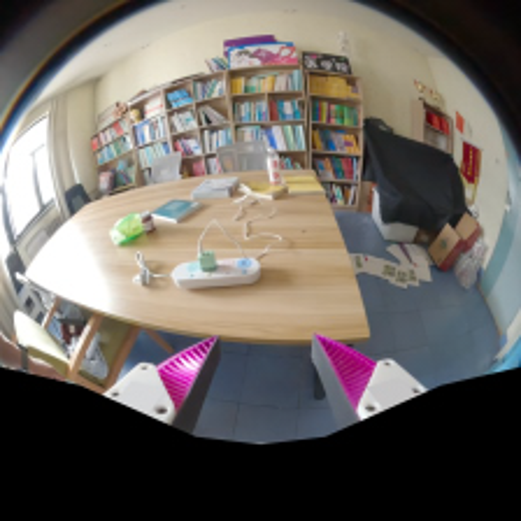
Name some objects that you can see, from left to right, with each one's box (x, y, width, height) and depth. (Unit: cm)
- wooden bookshelf: [91, 114, 49, 81]; 213.5 cm
- green plastic bag: [109, 214, 35, 30]; 74.4 cm
- wooden bookshelf: [126, 65, 237, 123]; 188.8 cm
- teal book: [151, 200, 49, 23]; 92.0 cm
- white power strip: [172, 258, 88, 30]; 51.9 cm
- gray book: [191, 177, 49, 23]; 100.6 cm
- green power adapter: [198, 251, 18, 21]; 50.1 cm
- white bottle: [267, 147, 14, 39]; 94.5 cm
- cardboard box: [358, 181, 16, 33]; 216.2 cm
- cardboard box: [372, 188, 47, 54]; 174.8 cm

